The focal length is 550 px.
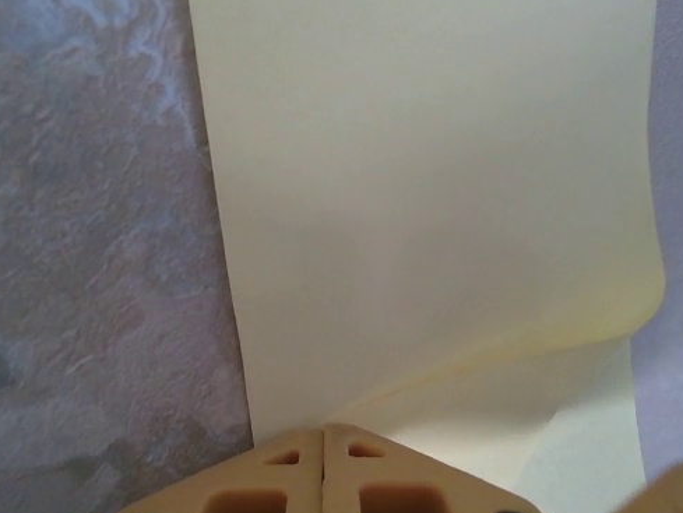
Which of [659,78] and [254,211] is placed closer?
[254,211]

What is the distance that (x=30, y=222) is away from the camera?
62mm

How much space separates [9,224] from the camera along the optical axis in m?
0.061

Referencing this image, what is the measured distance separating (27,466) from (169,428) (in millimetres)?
19

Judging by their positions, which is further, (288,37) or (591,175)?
(591,175)

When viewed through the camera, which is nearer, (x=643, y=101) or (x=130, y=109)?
(x=130, y=109)

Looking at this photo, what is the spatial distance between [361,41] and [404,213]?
29mm

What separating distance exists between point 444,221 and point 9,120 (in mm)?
70

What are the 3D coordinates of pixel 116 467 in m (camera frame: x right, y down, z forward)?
(-0.032, 0.030, 0.076)

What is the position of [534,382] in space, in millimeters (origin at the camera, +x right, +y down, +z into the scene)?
(43, 28, 125)

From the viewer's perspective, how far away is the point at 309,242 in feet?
0.276

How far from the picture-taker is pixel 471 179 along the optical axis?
0.329 ft

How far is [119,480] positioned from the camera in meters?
0.076

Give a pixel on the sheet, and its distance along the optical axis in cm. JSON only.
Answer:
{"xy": [433, 157], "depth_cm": 9.4}

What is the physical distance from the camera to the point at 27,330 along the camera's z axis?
65 mm

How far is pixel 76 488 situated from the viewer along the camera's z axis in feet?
0.240

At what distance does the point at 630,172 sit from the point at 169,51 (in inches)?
4.03

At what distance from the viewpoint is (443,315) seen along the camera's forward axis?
0.105 metres
